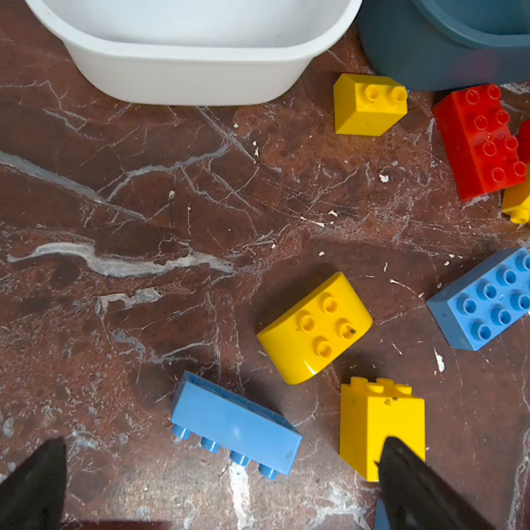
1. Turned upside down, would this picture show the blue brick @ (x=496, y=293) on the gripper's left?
yes
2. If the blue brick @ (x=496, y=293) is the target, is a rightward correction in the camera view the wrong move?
no
